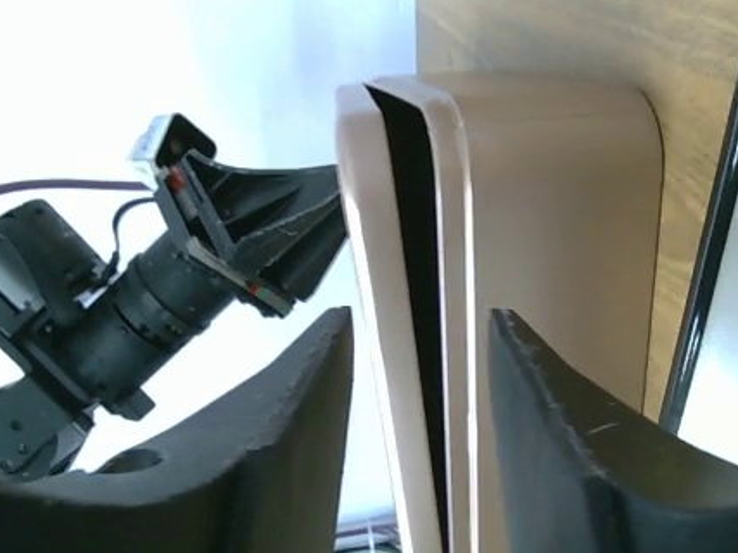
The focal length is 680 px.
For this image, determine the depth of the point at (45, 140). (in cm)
54.9 cm
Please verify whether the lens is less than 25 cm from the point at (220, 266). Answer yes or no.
no
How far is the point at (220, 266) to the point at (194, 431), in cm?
31.5 cm
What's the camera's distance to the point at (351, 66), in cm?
55.6 cm
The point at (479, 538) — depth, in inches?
8.1 in
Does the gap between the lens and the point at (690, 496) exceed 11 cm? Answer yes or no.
no
